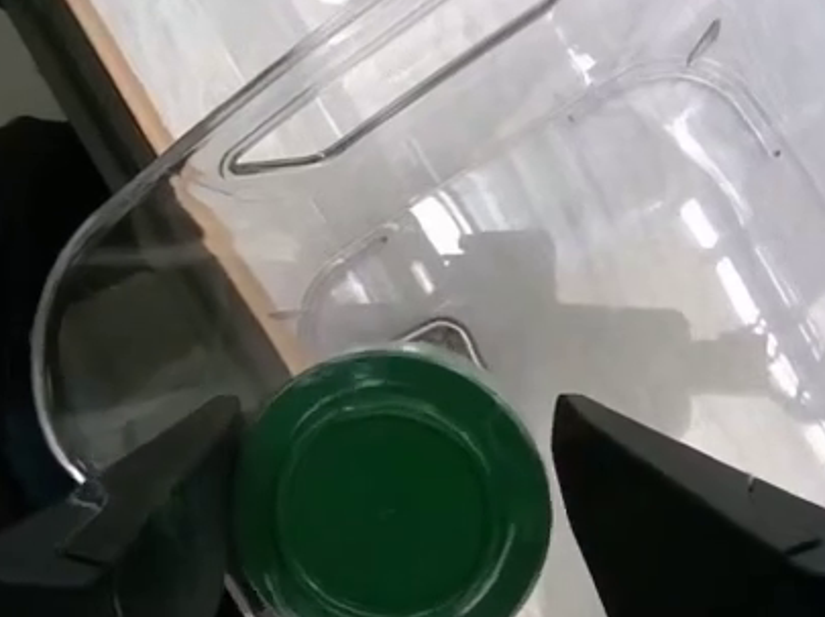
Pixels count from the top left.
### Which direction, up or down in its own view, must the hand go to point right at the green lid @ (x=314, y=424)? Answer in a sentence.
Shift up.

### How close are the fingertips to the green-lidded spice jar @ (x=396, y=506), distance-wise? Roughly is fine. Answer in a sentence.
It measures 1 inch.

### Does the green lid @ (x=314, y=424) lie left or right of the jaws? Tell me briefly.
Left!

